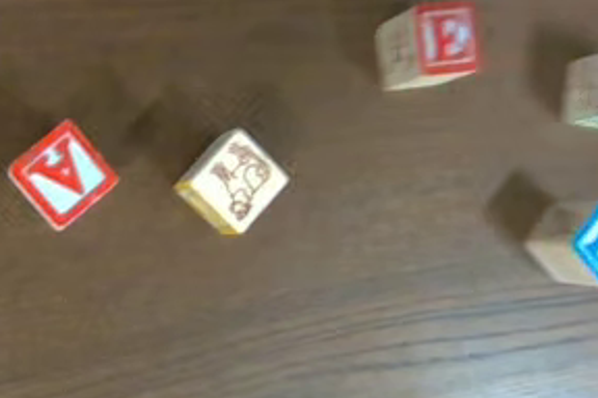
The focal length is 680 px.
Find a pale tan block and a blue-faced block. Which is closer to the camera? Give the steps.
Pale tan block: pixel (231, 183), depth ≈ 26.6 cm
Blue-faced block: pixel (582, 241), depth ≈ 31.1 cm
Depths: 26.6 < 31.1
Closer to the camera: pale tan block
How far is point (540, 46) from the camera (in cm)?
33.5
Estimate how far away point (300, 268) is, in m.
0.31
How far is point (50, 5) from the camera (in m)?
0.28
